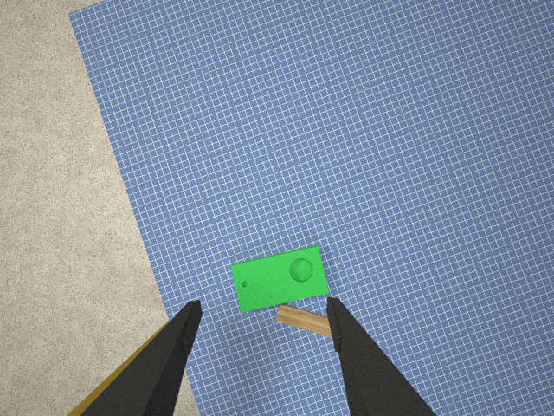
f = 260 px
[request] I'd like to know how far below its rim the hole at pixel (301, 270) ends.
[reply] 1.1 cm
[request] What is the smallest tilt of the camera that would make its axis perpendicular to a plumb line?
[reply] 88 degrees
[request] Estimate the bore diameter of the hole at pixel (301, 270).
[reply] 4.2 cm
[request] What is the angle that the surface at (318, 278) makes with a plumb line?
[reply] 90 degrees
